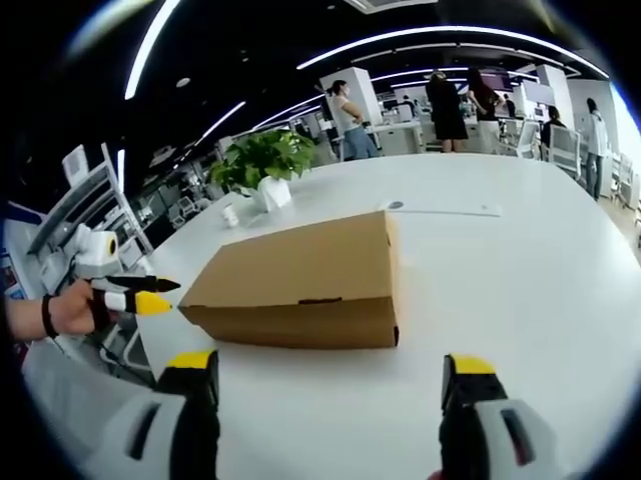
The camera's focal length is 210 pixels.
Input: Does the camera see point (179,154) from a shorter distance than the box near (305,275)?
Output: No.
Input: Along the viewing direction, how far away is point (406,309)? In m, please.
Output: 0.24 meters.
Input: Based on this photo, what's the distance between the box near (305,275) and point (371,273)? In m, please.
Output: 0.07 meters.
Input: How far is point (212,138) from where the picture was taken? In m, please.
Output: 4.97 meters.
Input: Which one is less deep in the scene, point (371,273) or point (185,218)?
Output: Point (371,273).
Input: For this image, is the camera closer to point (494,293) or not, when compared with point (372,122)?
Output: Yes.
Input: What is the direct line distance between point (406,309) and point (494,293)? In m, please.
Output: 0.12 meters.
